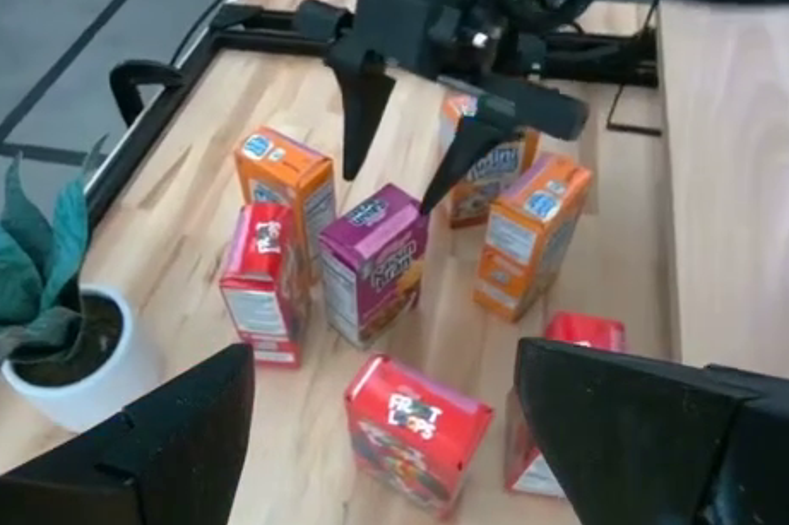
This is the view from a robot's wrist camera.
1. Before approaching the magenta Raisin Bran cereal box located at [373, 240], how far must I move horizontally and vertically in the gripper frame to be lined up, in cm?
Move 1.8 centimeters right and 5.6 centimeters down.
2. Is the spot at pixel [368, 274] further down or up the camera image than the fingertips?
In the camera image, the spot at pixel [368, 274] appears further up.
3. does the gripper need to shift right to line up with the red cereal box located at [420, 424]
yep
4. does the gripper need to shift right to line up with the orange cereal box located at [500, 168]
yep
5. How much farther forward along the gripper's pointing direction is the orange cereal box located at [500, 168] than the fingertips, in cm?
Roughly 39.5 centimeters ahead of the tips.
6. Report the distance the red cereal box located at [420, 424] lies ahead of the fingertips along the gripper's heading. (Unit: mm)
158 millimeters or so.
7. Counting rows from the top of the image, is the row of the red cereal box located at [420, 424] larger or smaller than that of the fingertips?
The row number is larger for the red cereal box located at [420, 424].
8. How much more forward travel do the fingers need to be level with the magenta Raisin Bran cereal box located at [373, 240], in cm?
Around 27.1 centimeters forward.
